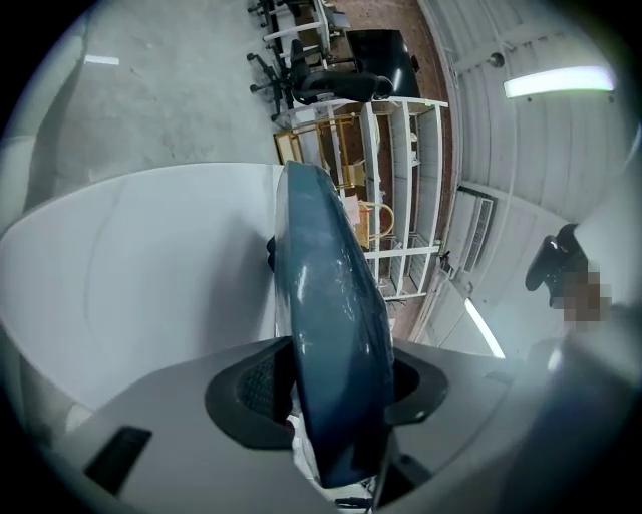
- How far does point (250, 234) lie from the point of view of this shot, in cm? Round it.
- 31 cm.
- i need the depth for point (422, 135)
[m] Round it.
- 1.58 m.
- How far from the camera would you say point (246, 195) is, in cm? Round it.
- 30 cm.
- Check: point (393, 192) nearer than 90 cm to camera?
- No.
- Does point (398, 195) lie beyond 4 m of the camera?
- No.
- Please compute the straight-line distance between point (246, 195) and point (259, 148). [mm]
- 931 mm.
